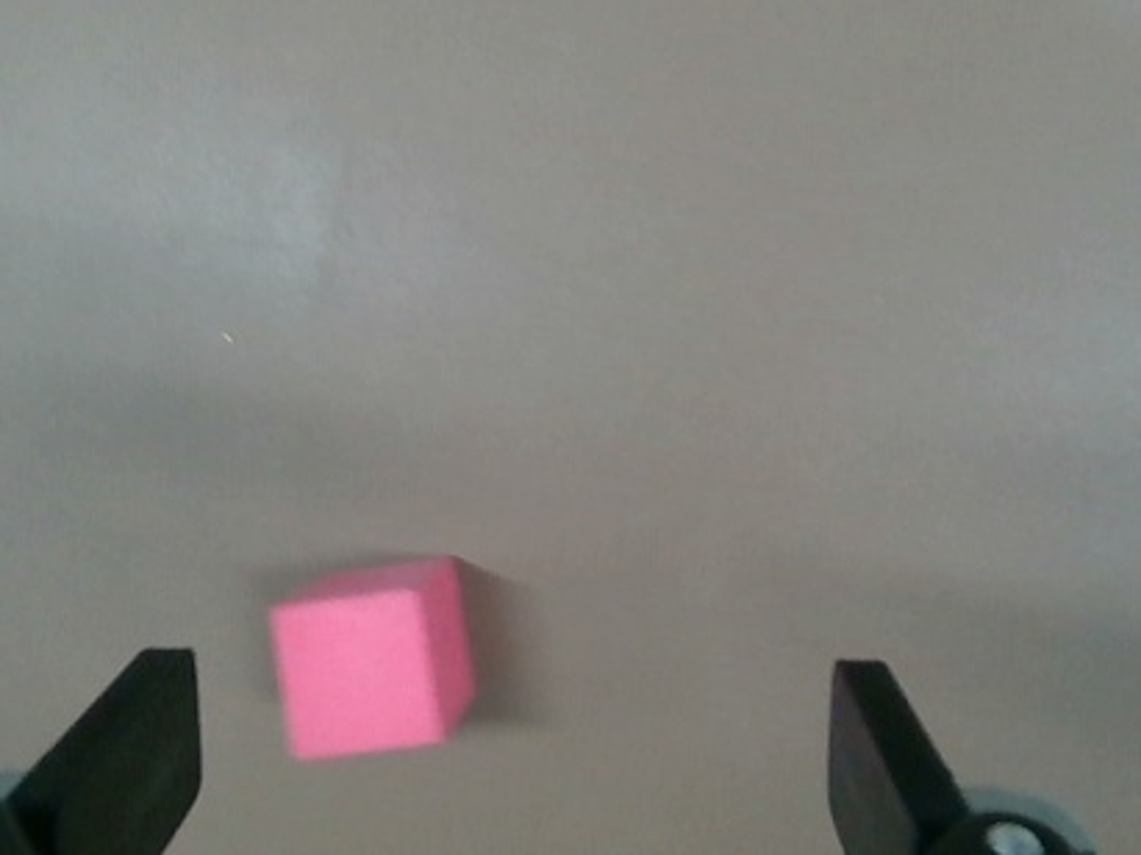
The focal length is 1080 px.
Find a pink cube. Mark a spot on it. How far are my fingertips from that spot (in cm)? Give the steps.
Where the fingertips would meet: at (515, 718), depth ~ 16.4 cm
Pink cube: at (367, 645), depth ~ 41.0 cm
Forward = object depth - fingertip depth = 41.0 - 16.4 = 24.6 cm
Right of the fingertips ~ -7.2 cm
Down from the fingertips ~ 6.5 cm
Straight-line distance = sqrt(forward**2 + right**2 + down**2) = sqrt(24.6**2 + (-7.2)**2 + 6.5**2) = 26.4 cm
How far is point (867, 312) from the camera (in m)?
0.449
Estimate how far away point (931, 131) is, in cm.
44.6
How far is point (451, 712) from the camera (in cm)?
41.7
